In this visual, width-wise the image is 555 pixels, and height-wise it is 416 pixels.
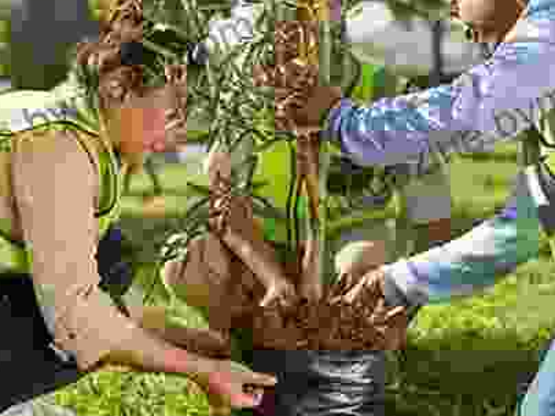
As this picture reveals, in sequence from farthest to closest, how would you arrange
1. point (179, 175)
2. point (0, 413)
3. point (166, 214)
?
point (179, 175) → point (166, 214) → point (0, 413)

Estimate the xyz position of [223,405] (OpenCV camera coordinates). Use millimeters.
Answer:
(-107, 390, 1929)

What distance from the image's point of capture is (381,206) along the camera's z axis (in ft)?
9.10

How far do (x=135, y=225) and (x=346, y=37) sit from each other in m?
3.94

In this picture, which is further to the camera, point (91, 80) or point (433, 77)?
point (433, 77)

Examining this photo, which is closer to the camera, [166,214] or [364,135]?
[364,135]

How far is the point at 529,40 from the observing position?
1759 mm

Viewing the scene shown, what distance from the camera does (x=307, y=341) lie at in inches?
79.7

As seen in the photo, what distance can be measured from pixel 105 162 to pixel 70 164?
0.36 feet

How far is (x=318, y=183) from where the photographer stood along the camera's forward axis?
2075mm

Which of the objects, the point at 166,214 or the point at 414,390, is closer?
the point at 414,390

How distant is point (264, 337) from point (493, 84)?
2.30 ft

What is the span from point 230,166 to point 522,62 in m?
0.64

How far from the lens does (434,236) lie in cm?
277

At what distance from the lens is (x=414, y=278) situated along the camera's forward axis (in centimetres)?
212

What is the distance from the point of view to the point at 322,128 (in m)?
1.95

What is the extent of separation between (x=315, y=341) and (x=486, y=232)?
47cm

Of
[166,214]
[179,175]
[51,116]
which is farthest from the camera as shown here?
[179,175]

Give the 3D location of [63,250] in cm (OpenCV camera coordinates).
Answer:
(-38, 8, 176)

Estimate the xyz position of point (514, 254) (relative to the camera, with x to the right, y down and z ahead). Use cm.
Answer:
(53, 10, 217)

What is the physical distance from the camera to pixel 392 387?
97.7 inches

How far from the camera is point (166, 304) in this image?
3.79 m

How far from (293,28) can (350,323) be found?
62 cm
